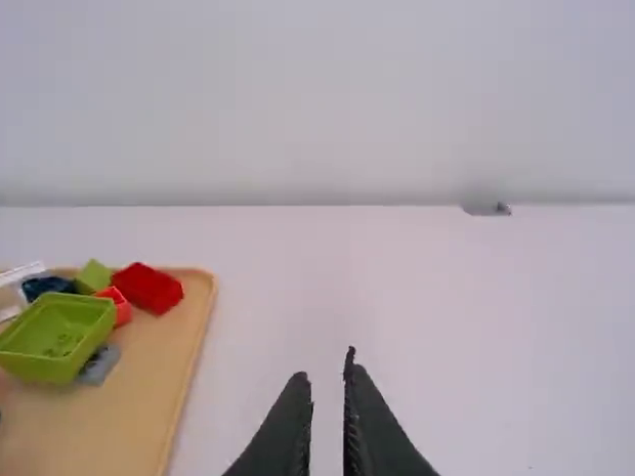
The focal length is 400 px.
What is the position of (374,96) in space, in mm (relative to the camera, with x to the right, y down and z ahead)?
(74, -185, 523)

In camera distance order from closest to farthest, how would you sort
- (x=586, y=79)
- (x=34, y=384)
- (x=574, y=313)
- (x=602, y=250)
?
(x=34, y=384) → (x=574, y=313) → (x=602, y=250) → (x=586, y=79)

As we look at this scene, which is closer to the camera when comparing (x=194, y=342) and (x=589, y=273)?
(x=194, y=342)

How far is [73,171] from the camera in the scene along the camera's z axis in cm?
56.6

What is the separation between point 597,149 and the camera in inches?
22.35

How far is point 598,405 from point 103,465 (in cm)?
35.6

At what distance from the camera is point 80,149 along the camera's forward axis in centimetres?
55.0

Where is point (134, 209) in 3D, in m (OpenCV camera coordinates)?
(-0.254, -0.040, 0.559)

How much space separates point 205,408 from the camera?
0.30 m

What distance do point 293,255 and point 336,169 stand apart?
0.557ft

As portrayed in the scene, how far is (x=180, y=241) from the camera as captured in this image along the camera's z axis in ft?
1.60

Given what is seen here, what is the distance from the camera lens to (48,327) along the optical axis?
31.5 cm

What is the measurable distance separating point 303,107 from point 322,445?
16.01 inches

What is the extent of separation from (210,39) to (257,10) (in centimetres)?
6.6

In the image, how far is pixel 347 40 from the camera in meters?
0.49

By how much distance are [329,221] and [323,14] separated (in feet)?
0.82

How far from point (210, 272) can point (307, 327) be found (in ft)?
0.40

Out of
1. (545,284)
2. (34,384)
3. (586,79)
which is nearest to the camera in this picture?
(34,384)

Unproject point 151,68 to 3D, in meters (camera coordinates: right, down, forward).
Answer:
(-0.206, -0.210, 0.499)

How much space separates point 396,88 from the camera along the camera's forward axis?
519mm

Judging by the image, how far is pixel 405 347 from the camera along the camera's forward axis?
346mm

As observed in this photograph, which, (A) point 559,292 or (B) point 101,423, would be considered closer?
(B) point 101,423

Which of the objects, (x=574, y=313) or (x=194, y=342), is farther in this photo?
(x=574, y=313)
